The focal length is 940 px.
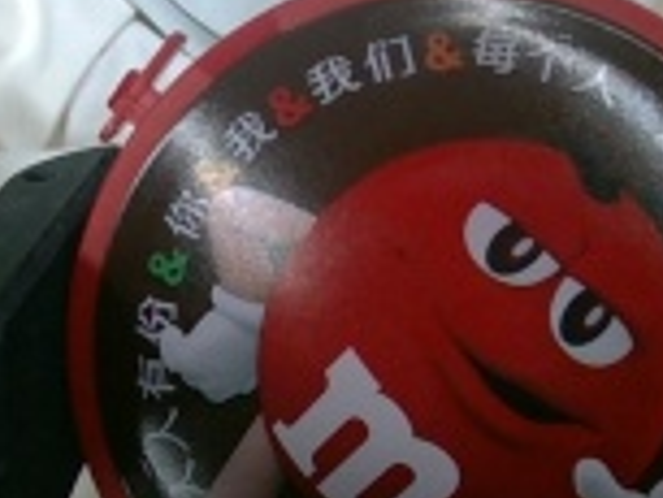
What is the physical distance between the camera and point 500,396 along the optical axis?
0.069 m

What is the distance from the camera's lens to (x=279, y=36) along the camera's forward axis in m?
0.066

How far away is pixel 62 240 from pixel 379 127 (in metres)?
0.026

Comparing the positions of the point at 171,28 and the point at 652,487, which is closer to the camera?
the point at 652,487

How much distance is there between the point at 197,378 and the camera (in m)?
0.070

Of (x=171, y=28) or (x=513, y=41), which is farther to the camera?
(x=171, y=28)

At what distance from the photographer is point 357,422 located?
0.229ft

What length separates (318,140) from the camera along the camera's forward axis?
66 millimetres

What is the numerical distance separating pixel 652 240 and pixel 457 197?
14 millimetres

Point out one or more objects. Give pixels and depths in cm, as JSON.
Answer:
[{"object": "red-rimmed round lid", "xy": [457, 322], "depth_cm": 6.8}]

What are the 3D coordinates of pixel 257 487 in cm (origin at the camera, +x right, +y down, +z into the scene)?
(-0.5, 1.7, 7.1)

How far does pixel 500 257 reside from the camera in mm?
68

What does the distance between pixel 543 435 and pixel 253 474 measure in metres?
0.021

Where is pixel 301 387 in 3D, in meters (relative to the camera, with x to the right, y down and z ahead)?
(-0.002, 0.010, 0.069)

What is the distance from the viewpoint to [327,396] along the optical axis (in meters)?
0.069

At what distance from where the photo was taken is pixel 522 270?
0.222ft
